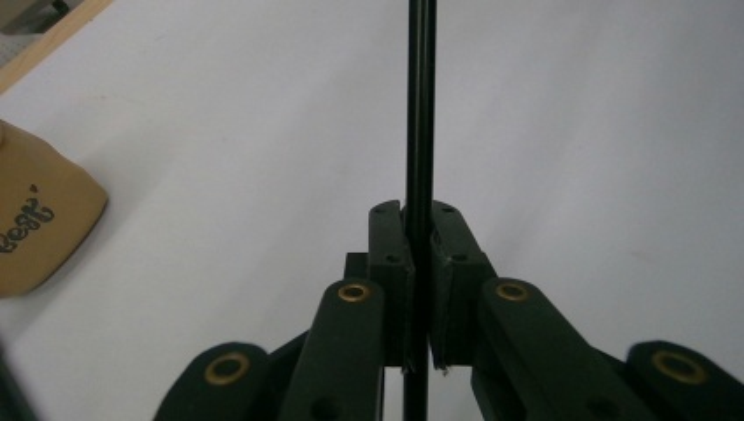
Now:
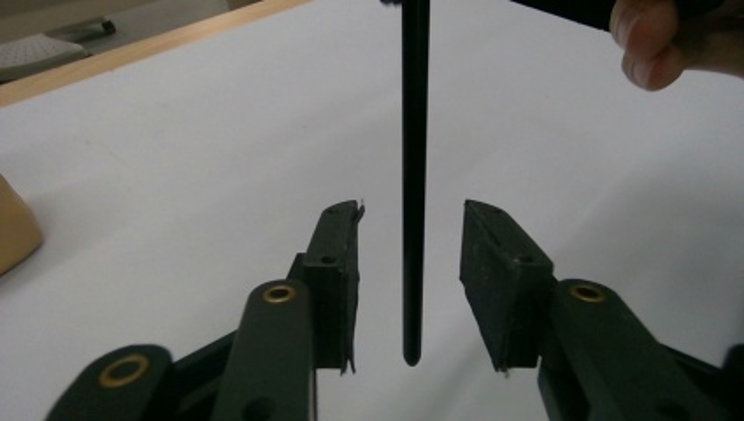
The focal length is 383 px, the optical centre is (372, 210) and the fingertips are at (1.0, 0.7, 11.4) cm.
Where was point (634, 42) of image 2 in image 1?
out of view
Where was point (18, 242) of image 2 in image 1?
[90, 200]
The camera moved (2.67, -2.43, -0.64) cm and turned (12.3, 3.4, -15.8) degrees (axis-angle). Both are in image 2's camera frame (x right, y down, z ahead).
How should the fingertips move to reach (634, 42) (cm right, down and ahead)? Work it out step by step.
Same point in image 1: out of view, so can't triangulate
Estimated depth ≈ 13.4 cm
Right of the camera ≈ 9.3 cm
Down from the camera ≈ -6.0 cm
Offset = (right, down, depth) - fingertips = (9.3, -6.0, 13.4) - (1.0, 0.7, 11.4) = (8.3, -6.7, 2.0) cm
Between the fingers? no
